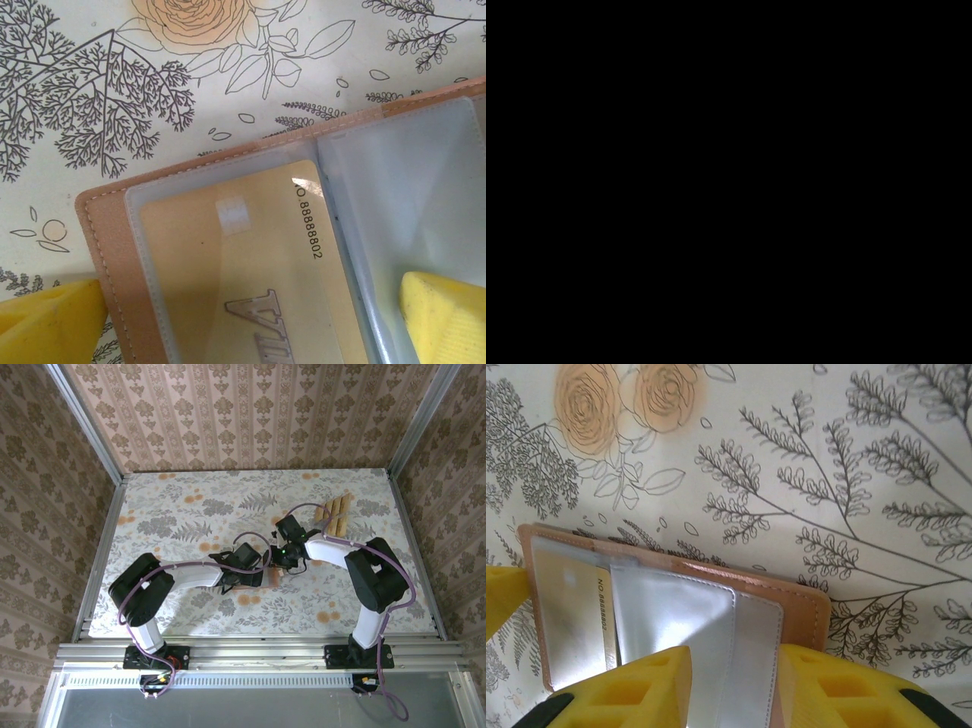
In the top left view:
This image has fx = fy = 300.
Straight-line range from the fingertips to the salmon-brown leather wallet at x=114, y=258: 1.7 inches.
